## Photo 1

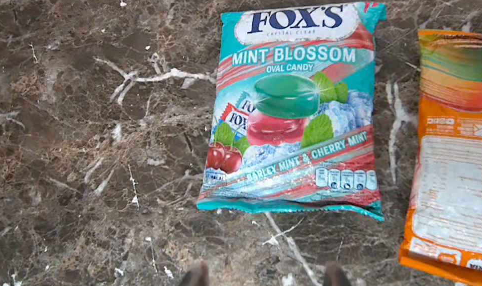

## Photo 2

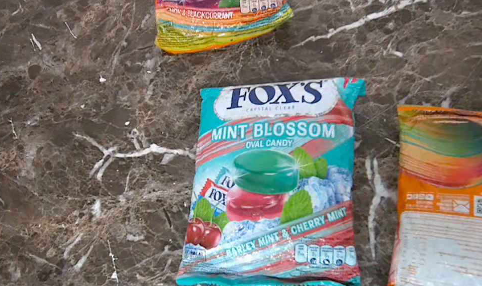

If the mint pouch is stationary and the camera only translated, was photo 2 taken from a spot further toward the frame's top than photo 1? yes
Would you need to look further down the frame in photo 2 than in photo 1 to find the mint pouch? yes
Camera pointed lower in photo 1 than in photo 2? yes
